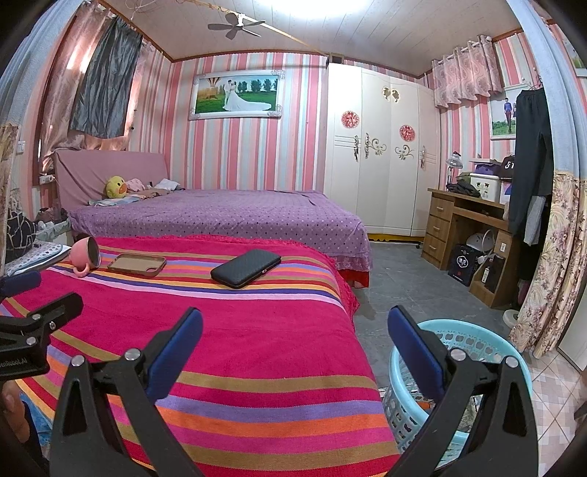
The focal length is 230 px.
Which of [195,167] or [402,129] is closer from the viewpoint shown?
[402,129]

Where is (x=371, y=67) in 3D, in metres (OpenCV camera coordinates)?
(1.178, -2.636, 2.542)

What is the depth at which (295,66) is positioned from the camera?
2.537 meters

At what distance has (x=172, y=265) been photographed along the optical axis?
0.459 m

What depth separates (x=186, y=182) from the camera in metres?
2.958

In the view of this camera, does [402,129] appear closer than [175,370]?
No

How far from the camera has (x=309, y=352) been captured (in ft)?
0.836

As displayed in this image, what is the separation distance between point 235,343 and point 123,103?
2.589m

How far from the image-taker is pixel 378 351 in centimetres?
89.6

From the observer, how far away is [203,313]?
12.40 inches

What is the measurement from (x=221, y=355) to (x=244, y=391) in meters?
0.061

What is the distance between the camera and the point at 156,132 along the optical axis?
101.13 inches

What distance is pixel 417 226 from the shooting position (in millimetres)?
2630

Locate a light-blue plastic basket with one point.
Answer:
[488,345]

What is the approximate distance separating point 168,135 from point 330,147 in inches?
92.71

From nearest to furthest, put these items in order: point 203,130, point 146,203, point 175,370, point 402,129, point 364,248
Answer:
point 175,370 → point 364,248 → point 146,203 → point 402,129 → point 203,130

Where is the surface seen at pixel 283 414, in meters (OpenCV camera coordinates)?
(-0.011, 0.166, 0.170)

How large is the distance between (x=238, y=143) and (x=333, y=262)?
277.6 centimetres
